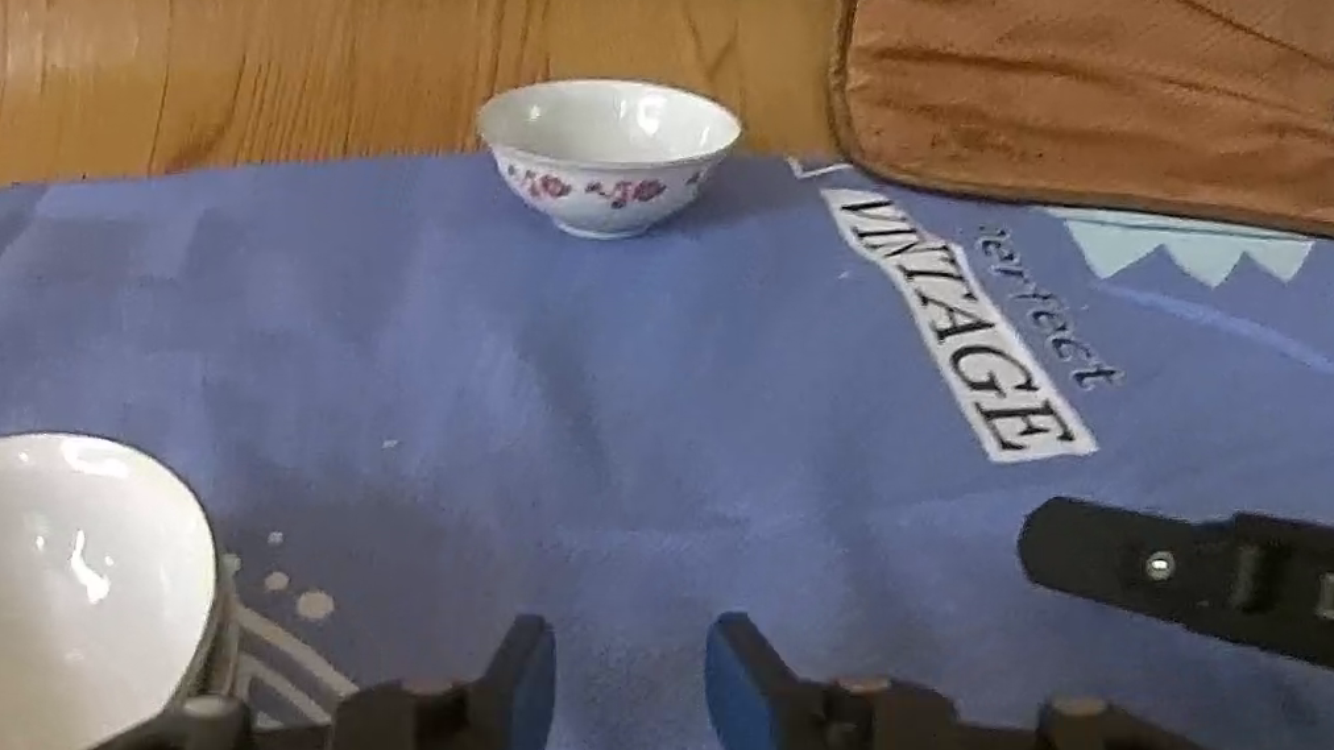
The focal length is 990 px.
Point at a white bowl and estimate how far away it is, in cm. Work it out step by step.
Pixel: (580, 169)
Endpoints: (494, 158), (721, 158)
Size in pixels = 721 - 494 = 227 px
Real size ≈ 7.3 cm
Depth = focal length * real size / size in pixels = 990 * 7.3 / 227 = 31.8 cm
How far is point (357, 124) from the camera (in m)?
0.40
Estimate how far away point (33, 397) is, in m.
0.24
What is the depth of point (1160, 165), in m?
0.43
